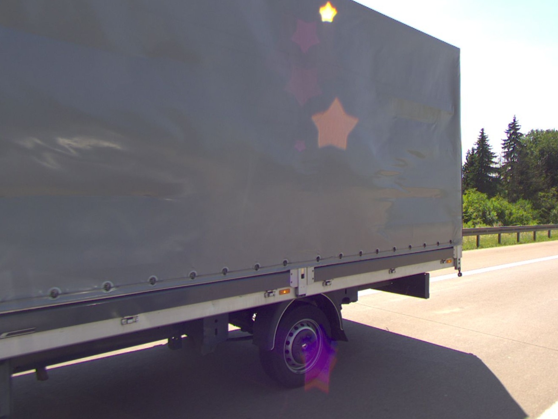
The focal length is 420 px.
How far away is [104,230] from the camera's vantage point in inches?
91.3

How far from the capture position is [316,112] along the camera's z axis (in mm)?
3235

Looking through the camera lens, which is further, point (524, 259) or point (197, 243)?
point (524, 259)

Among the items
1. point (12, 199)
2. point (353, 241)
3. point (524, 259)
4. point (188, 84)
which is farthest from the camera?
point (524, 259)

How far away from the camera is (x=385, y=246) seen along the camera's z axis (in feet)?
12.8

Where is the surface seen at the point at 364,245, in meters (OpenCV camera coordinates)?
(0.74, 0.30, 3.64)

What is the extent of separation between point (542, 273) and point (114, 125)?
1020 centimetres

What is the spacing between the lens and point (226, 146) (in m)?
2.77

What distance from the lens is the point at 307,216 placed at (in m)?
3.24

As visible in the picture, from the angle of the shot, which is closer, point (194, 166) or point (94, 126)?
point (94, 126)

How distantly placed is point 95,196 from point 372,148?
2.27 metres

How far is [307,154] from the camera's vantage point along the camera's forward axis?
10.5 ft

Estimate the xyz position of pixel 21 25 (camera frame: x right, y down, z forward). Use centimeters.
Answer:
(-131, -90, 222)

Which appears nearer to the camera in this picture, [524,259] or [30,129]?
[30,129]

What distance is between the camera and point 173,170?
2551 mm

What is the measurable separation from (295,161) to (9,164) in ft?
5.79

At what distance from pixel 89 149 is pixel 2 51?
23.9 inches

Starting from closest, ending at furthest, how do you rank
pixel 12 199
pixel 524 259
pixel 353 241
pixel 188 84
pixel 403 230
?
pixel 12 199 → pixel 188 84 → pixel 353 241 → pixel 403 230 → pixel 524 259

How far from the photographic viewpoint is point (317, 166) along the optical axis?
329 cm

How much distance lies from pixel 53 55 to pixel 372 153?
96.5 inches

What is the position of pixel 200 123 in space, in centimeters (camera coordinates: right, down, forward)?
(-48, -51, 262)

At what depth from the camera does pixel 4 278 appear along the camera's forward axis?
2.21 metres

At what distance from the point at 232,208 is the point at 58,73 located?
4.08ft
